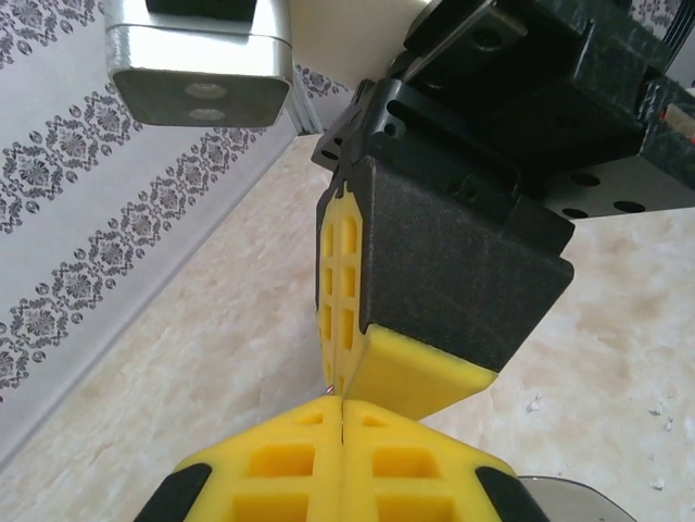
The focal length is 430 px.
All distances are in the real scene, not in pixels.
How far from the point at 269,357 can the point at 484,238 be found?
0.36 metres

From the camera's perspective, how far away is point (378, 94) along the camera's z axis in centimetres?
10.2

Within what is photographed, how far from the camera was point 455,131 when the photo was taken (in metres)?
0.10

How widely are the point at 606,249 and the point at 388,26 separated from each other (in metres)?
0.35

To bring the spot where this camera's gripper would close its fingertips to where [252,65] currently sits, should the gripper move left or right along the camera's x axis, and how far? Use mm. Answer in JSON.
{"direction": "left", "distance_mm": 20}

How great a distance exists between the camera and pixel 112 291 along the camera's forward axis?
579 millimetres

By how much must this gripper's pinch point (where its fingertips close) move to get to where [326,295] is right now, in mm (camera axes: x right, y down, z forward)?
(-5, -25, 31)

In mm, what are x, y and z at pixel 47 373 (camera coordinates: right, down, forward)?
(-359, 133, 517)

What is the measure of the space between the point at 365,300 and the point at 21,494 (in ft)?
1.67

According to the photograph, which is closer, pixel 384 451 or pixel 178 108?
pixel 384 451

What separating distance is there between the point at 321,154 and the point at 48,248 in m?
0.50

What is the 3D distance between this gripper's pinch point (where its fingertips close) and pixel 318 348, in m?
0.33

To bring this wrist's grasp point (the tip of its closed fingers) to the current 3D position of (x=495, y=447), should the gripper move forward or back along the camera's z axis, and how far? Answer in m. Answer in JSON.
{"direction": "forward", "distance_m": 0.198}

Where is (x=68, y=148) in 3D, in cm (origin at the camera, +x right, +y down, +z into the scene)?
(-33.8, -14.4, 52.6)

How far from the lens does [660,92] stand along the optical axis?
81 mm

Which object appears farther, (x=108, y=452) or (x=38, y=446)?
(x=38, y=446)

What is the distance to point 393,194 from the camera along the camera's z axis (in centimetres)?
9.1

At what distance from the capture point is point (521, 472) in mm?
275

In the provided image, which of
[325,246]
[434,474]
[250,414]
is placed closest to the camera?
[434,474]

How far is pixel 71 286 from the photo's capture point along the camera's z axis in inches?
21.10

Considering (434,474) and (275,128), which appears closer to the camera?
(434,474)

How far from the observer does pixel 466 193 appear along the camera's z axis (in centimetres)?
10.4

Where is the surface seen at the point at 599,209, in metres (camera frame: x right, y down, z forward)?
(0.066, -0.014, 0.108)

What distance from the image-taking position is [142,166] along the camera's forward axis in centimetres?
60.7

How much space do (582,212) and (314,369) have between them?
0.32m

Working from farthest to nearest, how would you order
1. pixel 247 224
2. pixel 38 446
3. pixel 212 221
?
pixel 212 221 > pixel 247 224 > pixel 38 446
